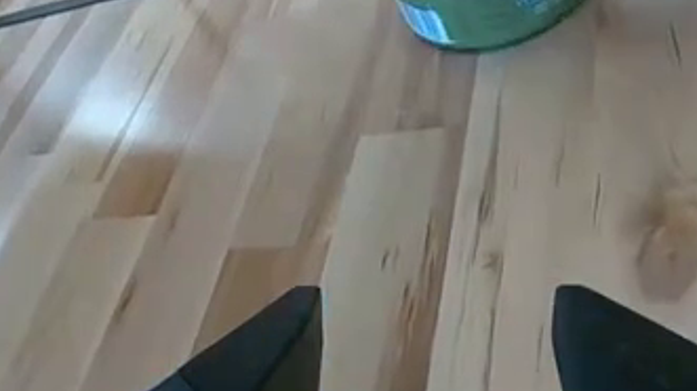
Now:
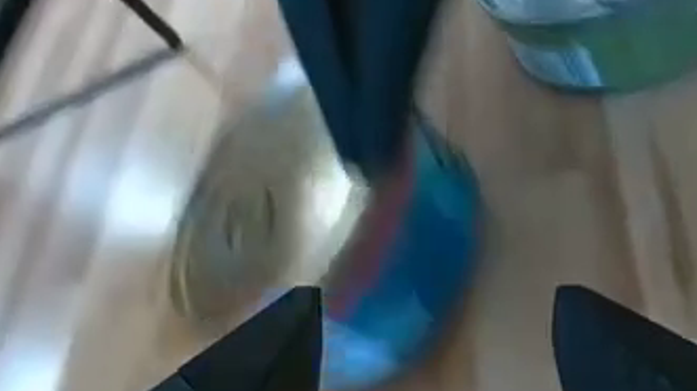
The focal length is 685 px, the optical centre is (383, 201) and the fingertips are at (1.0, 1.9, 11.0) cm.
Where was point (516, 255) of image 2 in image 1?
[372, 172]
